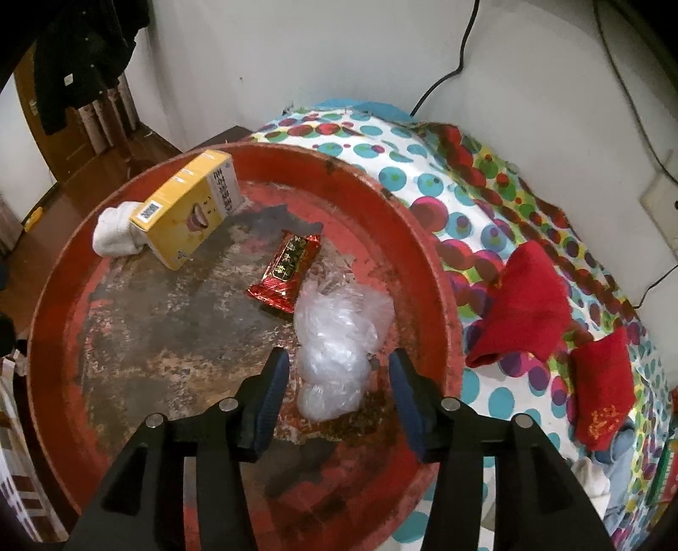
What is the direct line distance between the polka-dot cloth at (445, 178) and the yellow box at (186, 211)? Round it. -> about 22 centimetres
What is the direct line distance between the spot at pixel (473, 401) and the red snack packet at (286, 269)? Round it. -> about 15 centimetres
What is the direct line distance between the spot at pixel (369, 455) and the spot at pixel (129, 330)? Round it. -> about 19 centimetres
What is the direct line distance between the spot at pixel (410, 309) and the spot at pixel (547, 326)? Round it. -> about 9 centimetres
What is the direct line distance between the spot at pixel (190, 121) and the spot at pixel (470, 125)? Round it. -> about 104 centimetres
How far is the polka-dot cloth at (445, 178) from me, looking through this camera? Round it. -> about 21 centimetres
